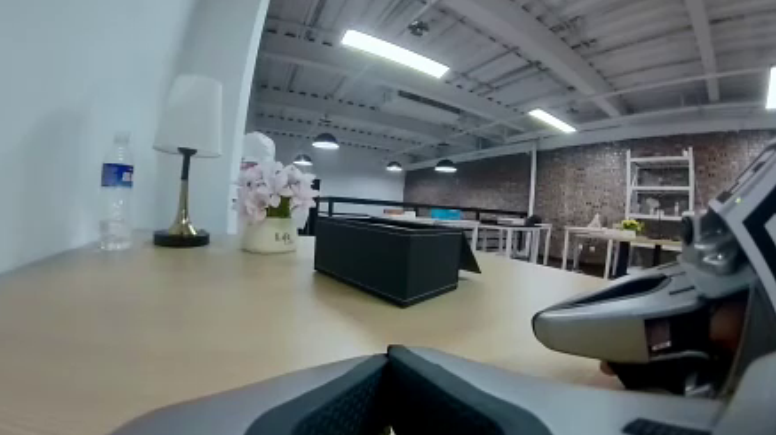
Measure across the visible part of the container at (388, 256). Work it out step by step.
Physical span ≈ 22.6 cm
Opposite edges: (315, 250), (459, 271)
Apparent span = √((459 - 315)² + (271 - 250)²) = 146 px
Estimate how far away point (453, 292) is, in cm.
37.5
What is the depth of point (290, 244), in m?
0.577
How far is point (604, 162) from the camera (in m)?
3.610
